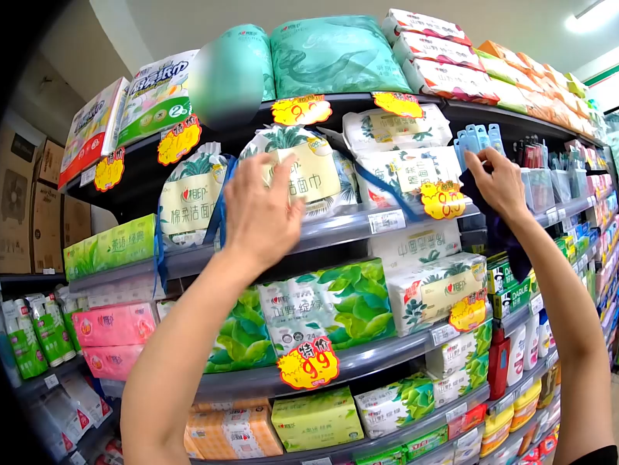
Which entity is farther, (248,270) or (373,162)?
(373,162)

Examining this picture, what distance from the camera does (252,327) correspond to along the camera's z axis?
1.218 ft

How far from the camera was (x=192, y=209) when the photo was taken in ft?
1.130

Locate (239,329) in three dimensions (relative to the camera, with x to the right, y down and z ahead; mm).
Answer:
(-123, 160, 368)

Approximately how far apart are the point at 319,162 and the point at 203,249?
0.217 m

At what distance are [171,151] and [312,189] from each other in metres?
0.253

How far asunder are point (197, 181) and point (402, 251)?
392 mm

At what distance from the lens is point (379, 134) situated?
396 mm

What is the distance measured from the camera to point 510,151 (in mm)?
504

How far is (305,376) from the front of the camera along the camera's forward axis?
1.071 ft

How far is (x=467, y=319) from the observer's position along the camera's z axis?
0.347 metres

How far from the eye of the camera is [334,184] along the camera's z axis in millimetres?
342

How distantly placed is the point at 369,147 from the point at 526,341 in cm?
66.9

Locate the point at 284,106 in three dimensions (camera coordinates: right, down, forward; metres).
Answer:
(-0.046, -0.205, 0.350)

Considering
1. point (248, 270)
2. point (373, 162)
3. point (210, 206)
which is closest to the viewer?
point (248, 270)

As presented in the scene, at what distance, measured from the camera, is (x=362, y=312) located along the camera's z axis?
370 mm

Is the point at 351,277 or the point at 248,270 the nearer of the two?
the point at 248,270

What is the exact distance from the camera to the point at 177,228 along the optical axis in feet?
1.128

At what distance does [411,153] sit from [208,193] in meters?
0.348

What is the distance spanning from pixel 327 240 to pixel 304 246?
0.035m

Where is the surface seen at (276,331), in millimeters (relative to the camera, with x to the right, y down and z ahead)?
(-59, 165, 375)

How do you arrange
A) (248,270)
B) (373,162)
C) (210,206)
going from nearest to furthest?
(248,270)
(210,206)
(373,162)
